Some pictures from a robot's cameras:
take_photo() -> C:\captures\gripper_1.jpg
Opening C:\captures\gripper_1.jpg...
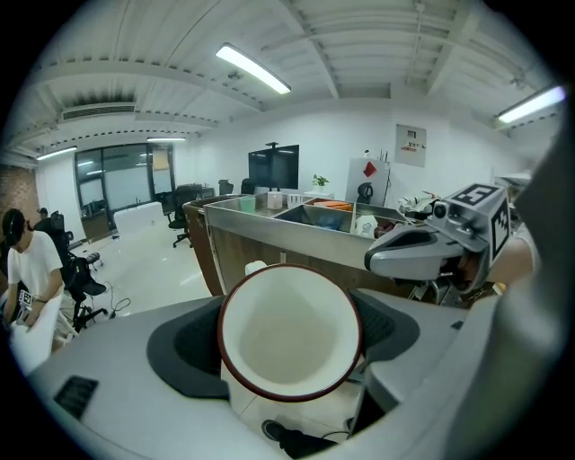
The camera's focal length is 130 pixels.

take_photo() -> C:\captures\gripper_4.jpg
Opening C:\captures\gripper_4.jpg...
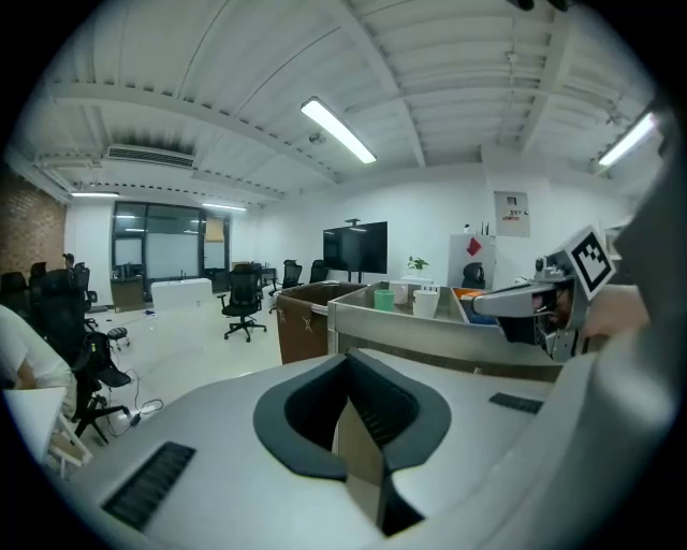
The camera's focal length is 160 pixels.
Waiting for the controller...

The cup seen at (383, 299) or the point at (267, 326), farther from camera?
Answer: the point at (267, 326)
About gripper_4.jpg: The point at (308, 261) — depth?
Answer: 350.0cm
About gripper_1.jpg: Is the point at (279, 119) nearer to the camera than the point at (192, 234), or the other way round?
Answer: the point at (192, 234)
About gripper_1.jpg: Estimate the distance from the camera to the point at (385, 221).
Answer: 43.2cm
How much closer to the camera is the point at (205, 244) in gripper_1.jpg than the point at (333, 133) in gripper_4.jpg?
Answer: 74.0cm
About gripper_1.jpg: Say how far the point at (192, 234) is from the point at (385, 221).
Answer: 92.3cm
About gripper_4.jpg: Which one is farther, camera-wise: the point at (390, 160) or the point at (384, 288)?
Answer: the point at (390, 160)
